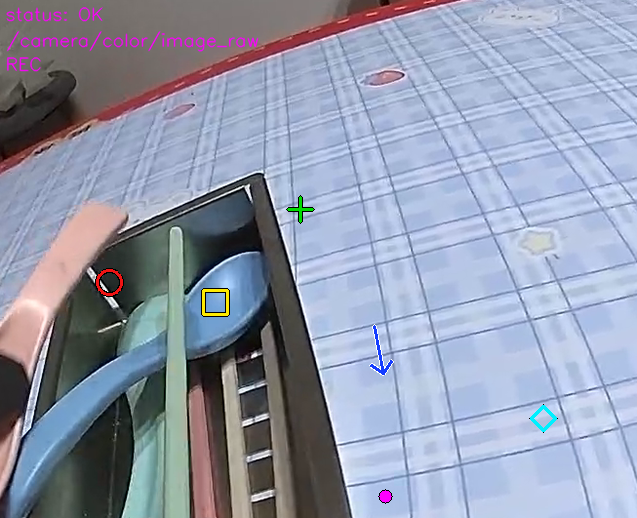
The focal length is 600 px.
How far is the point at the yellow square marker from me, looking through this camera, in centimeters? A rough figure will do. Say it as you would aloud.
twenty-three centimetres
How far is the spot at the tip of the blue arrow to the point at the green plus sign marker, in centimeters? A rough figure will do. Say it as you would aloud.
twelve centimetres
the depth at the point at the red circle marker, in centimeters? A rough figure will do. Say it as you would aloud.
twenty-six centimetres
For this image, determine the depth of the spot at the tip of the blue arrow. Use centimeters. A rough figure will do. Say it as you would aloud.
twenty centimetres
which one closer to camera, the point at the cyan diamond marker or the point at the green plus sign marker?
the point at the cyan diamond marker
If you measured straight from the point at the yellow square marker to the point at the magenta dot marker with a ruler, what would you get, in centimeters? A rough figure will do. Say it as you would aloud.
ten centimetres
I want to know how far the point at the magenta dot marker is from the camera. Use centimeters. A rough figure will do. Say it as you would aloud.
seventeen centimetres
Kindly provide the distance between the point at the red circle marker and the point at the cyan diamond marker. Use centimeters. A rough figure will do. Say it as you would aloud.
nineteen centimetres
